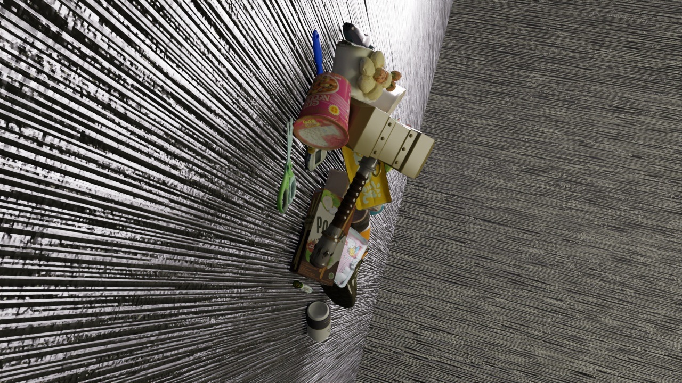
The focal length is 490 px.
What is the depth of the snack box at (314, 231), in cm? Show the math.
Edges: (337, 195), (310, 279)
Actual size across the view: about 18.9 cm
Apparent size = sqrt((337 - 310)^2 + (279 - 195)^2) = 88 px
Distance = focal length * actual size / apparent size = 490 * 18.9 / 88 = 105.2 cm
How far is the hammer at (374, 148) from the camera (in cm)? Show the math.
Edges: (365, 103), (321, 268)
Actual size across the view: about 33.2 cm
Apparent size = sqrt((365 - 321)^2 + (268 - 103)^2) = 171 px
Distance = focal length * actual size / apparent size = 490 * 33.2 / 171 = 95.1 cm
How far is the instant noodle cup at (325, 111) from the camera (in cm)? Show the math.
Edges: (325, 72), (325, 150)
Actual size across the view: about 13.5 cm
Apparent size = 150 - 72 = 78 px
Distance = focal length * actual size / apparent size = 490 * 13.5 / 78 = 84.8 cm
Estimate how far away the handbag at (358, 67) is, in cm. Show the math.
Edges: (333, 72), (391, 72)
Actual size across the view: about 11.6 cm
Apparent size = 391 - 333 = 58 px
Distance = focal length * actual size / apparent size = 490 * 11.6 / 58 = 98.0 cm
